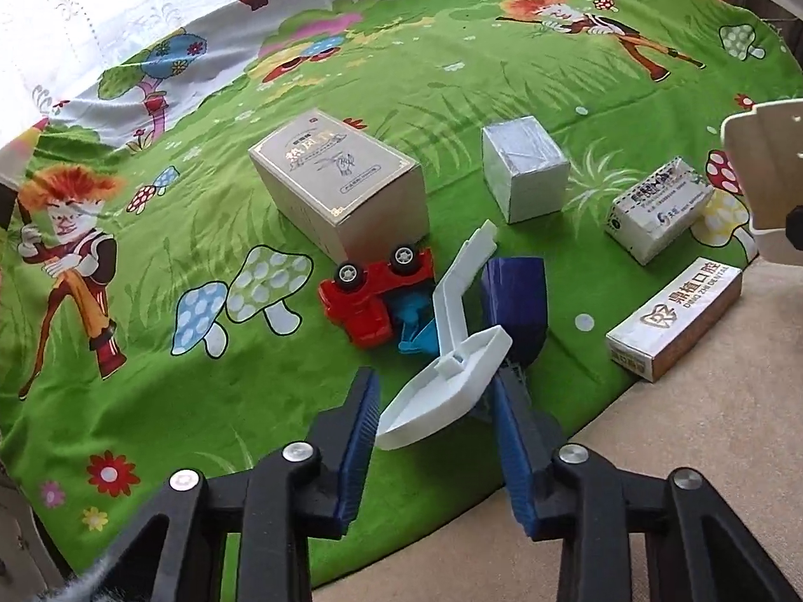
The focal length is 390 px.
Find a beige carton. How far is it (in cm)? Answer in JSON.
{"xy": [667, 325], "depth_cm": 14.7}
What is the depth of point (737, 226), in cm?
20.2
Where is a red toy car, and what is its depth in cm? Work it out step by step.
Pixel: (353, 296)
Edges: (340, 326), (416, 250)
Size in pixels = √((416 - 340)² + (326 - 250)²) = 107 px
Actual size ≈ 4.7 cm
Depth = focal length · actual size / size in pixels = 390 · 4.7 / 107 = 17.1 cm
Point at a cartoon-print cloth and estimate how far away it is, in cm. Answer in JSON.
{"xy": [155, 330], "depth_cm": 20.3}
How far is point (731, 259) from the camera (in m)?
0.190
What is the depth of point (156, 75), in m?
0.378
